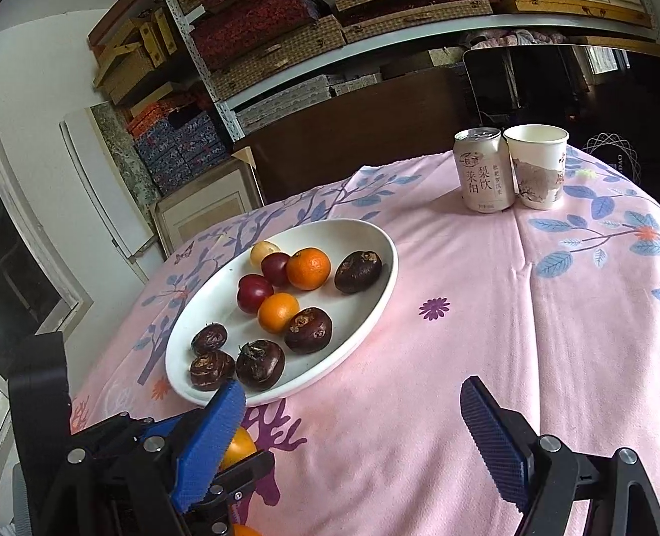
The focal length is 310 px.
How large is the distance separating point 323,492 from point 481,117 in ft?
3.409

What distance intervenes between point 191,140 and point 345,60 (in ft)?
2.585

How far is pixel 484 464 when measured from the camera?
0.126 m

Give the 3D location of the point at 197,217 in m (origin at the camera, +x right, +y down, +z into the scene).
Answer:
(-0.609, -0.241, 1.311)

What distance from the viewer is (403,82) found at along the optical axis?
0.902 m

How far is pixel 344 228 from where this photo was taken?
352 mm

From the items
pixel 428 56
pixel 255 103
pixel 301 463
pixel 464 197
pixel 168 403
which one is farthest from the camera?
pixel 255 103

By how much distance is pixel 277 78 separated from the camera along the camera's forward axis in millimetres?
992

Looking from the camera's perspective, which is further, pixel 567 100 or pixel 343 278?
pixel 567 100

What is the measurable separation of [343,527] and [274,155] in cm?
121.2

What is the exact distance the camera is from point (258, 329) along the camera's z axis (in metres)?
0.301

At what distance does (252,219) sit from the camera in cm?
58.4

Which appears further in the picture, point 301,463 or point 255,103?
point 255,103

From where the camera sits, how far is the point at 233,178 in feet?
3.917

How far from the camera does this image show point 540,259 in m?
0.223

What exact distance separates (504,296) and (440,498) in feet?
0.520

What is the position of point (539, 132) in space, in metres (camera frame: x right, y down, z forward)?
(0.230, -0.162, 0.264)

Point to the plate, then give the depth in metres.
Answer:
(213, 306), 0.364 metres
